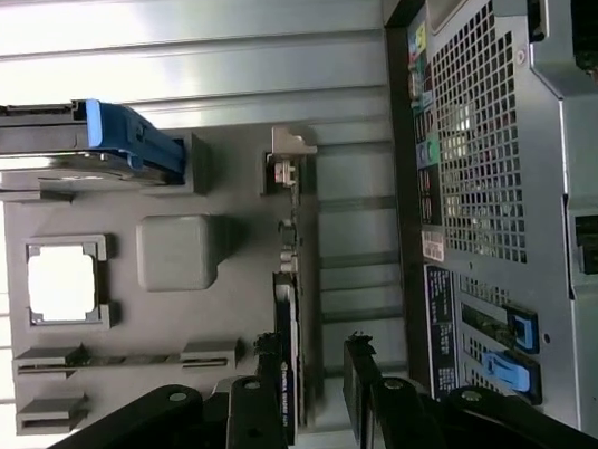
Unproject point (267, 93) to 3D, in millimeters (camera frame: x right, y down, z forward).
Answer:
(-22, -93, 310)

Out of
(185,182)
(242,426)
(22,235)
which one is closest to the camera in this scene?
(242,426)

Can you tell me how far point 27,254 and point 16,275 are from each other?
2.6 centimetres

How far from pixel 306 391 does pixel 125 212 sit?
177mm

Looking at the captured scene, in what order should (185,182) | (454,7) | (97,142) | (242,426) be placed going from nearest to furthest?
(242,426), (97,142), (454,7), (185,182)

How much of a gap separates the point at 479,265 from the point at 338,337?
0.430ft

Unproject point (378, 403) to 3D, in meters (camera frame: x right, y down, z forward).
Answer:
(0.018, 0.040, 0.098)

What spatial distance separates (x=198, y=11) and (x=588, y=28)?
0.267m

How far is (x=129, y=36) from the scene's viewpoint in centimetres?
30.7

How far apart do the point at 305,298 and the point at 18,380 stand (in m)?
0.195

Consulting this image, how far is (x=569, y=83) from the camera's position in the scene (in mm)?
152

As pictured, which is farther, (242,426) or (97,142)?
(97,142)

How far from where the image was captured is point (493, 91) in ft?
0.622

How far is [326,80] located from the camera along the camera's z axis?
0.310 metres

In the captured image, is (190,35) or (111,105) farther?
(190,35)

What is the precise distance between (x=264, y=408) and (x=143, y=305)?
23.2 centimetres

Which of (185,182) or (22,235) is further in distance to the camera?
(22,235)

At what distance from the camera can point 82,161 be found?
0.159 m

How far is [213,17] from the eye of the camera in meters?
0.308

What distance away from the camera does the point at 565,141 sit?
0.482 feet

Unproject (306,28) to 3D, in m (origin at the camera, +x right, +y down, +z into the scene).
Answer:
(0.005, -0.138, 0.309)

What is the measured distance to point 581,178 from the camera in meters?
0.147

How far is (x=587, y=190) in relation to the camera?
14.8 cm
